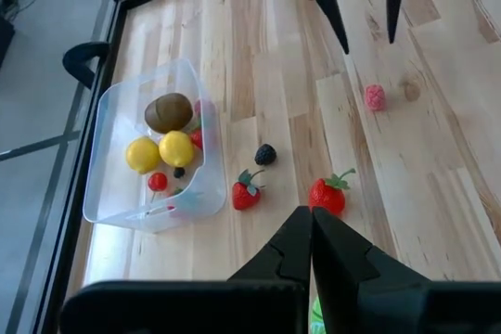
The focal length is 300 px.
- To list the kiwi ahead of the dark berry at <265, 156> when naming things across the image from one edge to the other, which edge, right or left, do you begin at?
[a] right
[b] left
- b
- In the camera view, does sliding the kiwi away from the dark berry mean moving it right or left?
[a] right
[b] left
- b
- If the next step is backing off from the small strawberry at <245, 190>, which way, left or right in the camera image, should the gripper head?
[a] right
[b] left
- a
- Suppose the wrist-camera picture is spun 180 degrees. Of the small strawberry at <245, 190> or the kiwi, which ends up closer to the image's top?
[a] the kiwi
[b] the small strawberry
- b
